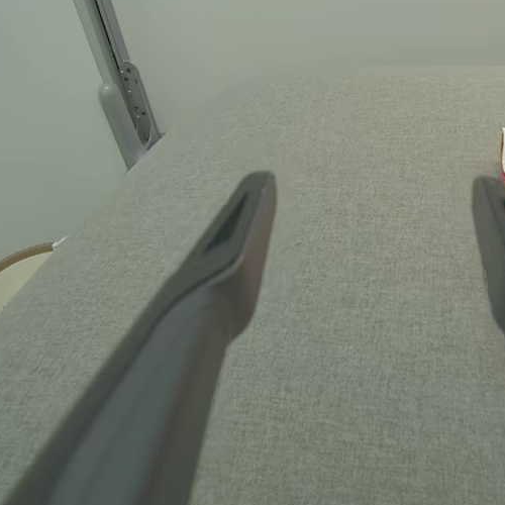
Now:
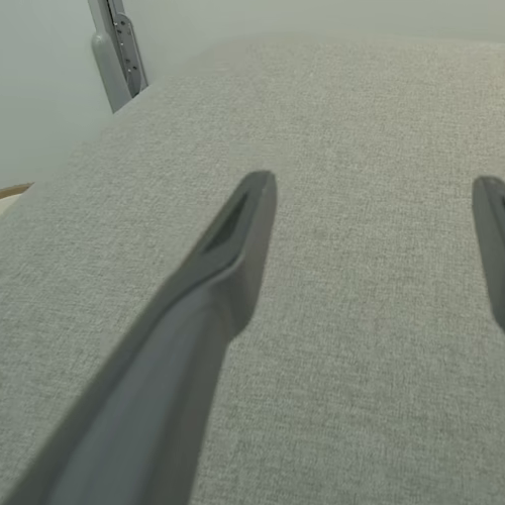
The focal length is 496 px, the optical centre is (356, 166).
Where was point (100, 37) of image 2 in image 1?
[107, 88]
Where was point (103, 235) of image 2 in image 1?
[122, 317]
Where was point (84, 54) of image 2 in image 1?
[91, 105]
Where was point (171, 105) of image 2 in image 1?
[182, 163]
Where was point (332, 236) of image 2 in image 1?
[362, 303]
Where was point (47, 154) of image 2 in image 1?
[61, 210]
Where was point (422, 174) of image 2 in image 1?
[450, 223]
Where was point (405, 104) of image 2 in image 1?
[423, 145]
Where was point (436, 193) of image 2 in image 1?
[467, 244]
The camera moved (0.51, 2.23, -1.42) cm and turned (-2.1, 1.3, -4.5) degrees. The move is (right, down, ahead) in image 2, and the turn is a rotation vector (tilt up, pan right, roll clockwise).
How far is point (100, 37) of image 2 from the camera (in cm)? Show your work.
In image 1: (107, 88)
Lens distortion: small
With the camera's turn undone = (107, 88) rotated by (2.1, -1.3, 4.5) degrees = (99, 48)
Shift in y = 48 − 37 = 11 px
Pixels from centre = 48 − 166 = -118 px
Depth = (focal length × move down − pixels from centre × move ahead) ÷ shift = (496 × 2.23 − (-118) × (-1.42)) ÷ 11 = (1106.08 − 167.56) ÷ 11 = 938.52 ÷ 11 = 85.3 cm
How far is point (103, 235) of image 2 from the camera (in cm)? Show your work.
In image 1: (122, 317)
Lens distortion: small
With the camera's turn undone = (122, 317) rotated by (2.1, -1.3, 4.5) degrees = (100, 280)
Shift in y = 280 − 235 = 45 px
Pixels from centre = 280 − 166 = 114 px
Depth = (focal length × move down − pixels from centre × move ahead) ÷ shift = (496 × 2.23 − 114 × (-1.42)) ÷ 45 = (1106.08 − (-161.88)) ÷ 45 = 1267.96 ÷ 45 = 28.2 cm
